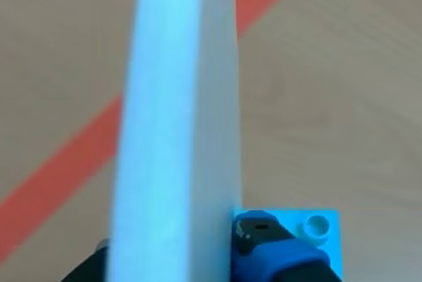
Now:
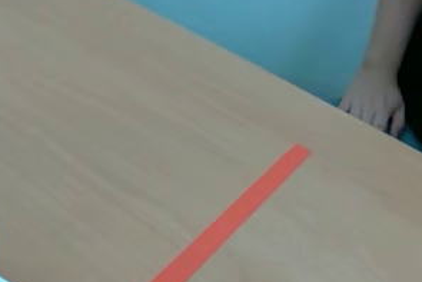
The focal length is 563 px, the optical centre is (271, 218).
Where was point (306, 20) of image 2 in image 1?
out of view
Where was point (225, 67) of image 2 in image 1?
out of view
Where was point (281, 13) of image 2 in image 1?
out of view
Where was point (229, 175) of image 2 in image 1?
out of view
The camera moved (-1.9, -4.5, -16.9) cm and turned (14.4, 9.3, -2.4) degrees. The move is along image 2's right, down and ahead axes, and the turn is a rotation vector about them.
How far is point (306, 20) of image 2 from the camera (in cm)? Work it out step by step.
Match in image 1: out of view, so can't triangulate
Estimated depth ≈ 108.5 cm
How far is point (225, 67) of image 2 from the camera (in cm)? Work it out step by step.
Match in image 1: out of view, so can't triangulate
Estimated depth ≈ 64.6 cm
